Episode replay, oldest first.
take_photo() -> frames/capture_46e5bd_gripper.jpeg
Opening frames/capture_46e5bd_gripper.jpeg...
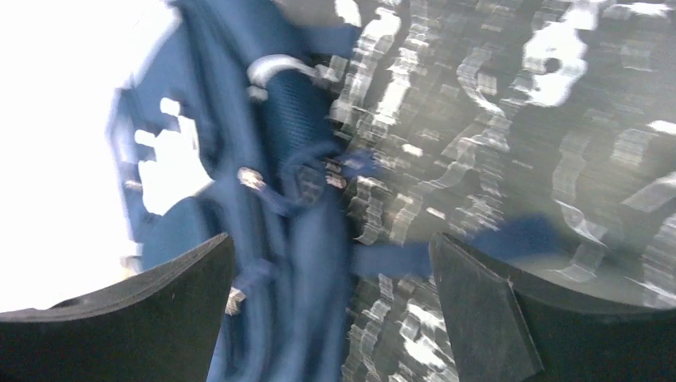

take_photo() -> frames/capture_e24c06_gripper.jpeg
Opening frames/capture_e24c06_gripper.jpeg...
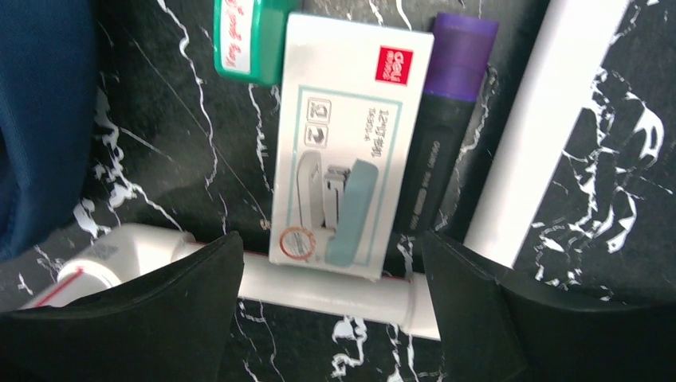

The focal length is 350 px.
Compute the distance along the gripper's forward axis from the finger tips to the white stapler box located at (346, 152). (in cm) 2.4 cm
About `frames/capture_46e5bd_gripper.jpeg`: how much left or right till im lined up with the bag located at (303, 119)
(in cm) 1.8 cm to the left
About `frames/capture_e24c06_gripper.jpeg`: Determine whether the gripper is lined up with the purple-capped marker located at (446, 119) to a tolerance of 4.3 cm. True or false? false
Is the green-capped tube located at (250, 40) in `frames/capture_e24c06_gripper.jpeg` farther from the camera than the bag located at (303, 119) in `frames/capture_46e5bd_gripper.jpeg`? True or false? false
